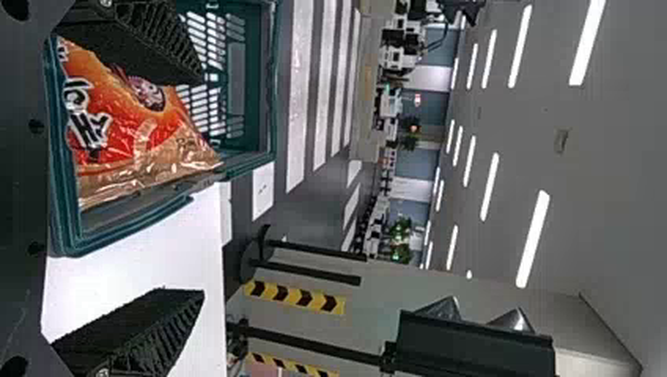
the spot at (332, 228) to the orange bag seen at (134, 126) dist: 5.88 m.
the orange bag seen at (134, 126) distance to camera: 0.26 m.
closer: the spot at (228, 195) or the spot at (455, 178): The spot at (228, 195).
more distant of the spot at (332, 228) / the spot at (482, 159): The spot at (482, 159).
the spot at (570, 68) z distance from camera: 3.69 m.
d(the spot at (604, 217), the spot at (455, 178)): 7.41 m.
